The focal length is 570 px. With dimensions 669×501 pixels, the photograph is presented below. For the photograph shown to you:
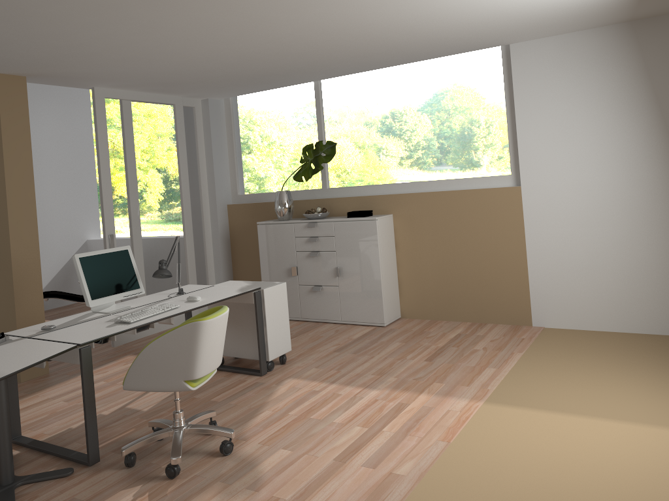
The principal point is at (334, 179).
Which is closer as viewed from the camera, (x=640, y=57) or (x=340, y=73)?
(x=640, y=57)

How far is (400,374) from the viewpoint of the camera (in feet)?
14.1

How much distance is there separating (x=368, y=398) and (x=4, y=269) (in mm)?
3288

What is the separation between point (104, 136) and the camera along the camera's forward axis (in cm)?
584

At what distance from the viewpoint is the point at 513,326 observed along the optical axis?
211 inches

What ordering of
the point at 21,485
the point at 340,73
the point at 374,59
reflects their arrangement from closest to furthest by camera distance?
the point at 21,485
the point at 374,59
the point at 340,73

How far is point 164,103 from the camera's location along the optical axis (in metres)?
6.56

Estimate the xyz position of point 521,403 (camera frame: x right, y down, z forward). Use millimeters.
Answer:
(1173, 1411, 3616)

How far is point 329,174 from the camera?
6.54m

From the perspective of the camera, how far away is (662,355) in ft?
14.1

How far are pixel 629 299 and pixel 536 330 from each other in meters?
0.82

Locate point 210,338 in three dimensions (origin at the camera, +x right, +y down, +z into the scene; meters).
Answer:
(-0.67, 0.87, 3.13)

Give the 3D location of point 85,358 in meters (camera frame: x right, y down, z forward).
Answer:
(-1.40, 1.01, 3.23)

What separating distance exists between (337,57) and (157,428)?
3.38 m

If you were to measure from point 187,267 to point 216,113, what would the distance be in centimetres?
191

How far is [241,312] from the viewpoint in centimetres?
469

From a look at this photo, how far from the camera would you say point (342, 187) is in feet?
21.1

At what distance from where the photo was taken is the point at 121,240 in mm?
5948

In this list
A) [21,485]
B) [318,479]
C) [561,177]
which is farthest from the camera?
[561,177]

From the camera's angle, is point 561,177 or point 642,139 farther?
point 561,177

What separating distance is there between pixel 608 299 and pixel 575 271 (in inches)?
13.4

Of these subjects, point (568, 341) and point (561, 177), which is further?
point (561, 177)

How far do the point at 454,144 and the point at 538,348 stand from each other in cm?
208
